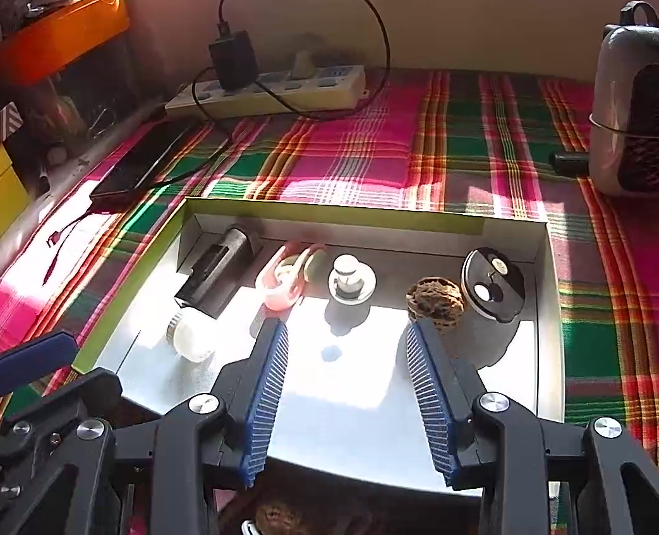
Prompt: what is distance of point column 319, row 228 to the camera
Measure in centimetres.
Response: 24.8

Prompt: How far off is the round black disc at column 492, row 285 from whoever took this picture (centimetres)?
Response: 19.1

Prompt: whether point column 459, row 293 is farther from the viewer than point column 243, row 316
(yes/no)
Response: no

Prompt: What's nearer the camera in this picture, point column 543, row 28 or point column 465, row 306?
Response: point column 465, row 306

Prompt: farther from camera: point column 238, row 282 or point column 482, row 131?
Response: point column 482, row 131

